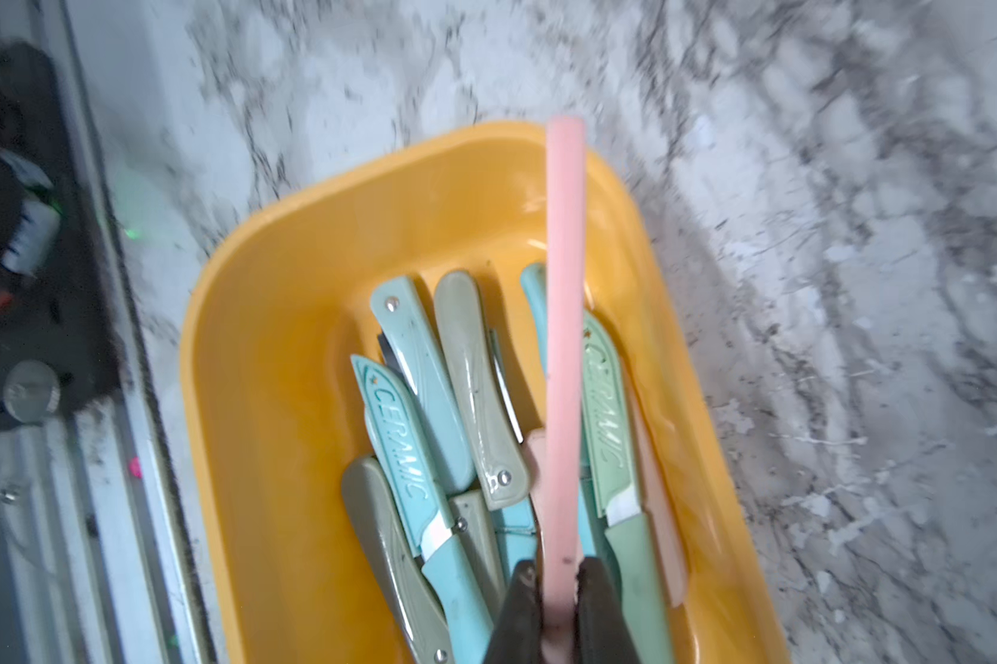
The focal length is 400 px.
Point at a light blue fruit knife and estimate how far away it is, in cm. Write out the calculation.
Pixel: (396, 431)
Edge pixels: (403, 526), (450, 509)
Size in the image = sqrt((450 - 403)**2 + (526 - 509)**2) = 50 px
Physical size ~ 2.2 cm
Distance = focal length * physical size / size in the image = 400 * 2.2 / 50 = 17.6 cm
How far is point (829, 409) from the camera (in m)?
0.177
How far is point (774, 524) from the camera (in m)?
0.176
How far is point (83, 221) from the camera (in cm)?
22.4
